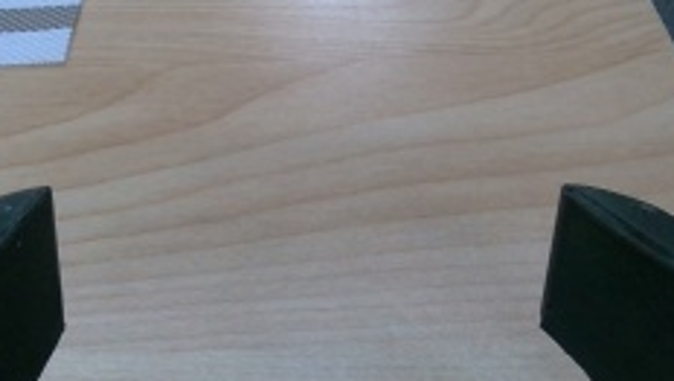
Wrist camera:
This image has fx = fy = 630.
how much behind the spot at pixel (x=597, y=266) is the spot at pixel (x=230, y=164)
In centimeters, please.
7.4 centimetres
depth from camera for the spot at pixel (x=39, y=39)
In centimeters, please.
18.6 centimetres
Please tell me the depth of the spot at pixel (x=42, y=266) as seen from the camera. In centimeters, please.
8.5 centimetres
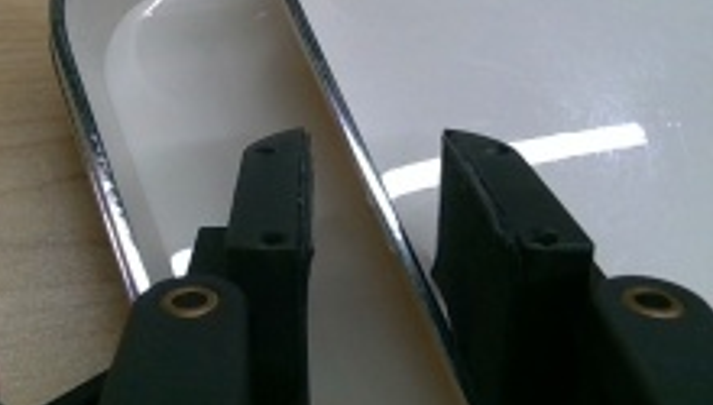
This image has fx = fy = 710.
how much behind the spot at pixel (x=452, y=137) is the spot at pixel (x=228, y=21)
In centimeters, please.
3.9 centimetres
depth from camera for the spot at pixel (x=231, y=361)
In centimeters, please.
5.9 centimetres
Please tell me the depth of the spot at pixel (x=24, y=183) as seen from the camera. In centimeters, please.
11.6 centimetres
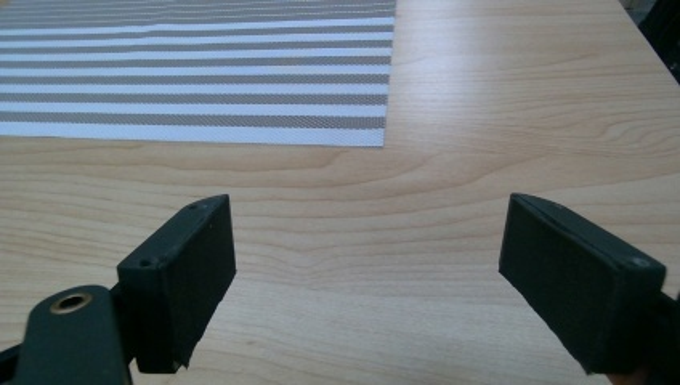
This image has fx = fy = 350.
depth from camera for the spot at pixel (x=377, y=161)
In centimeters, please.
20.0 centimetres
Please tell me the depth of the spot at pixel (x=201, y=77) as seen from the camera. In centimeters, please.
27.0 centimetres
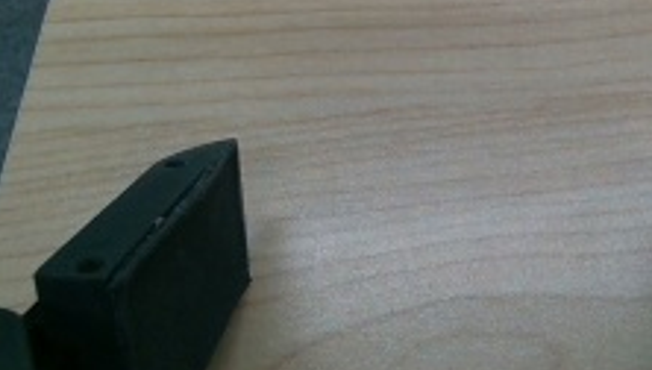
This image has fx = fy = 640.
depth from camera for the spot at pixel (x=436, y=118)
In centimeters, please.
11.3 centimetres
Please tell me the depth of the spot at pixel (x=63, y=201) as seen from the camera. In centimeters, please.
11.7 centimetres
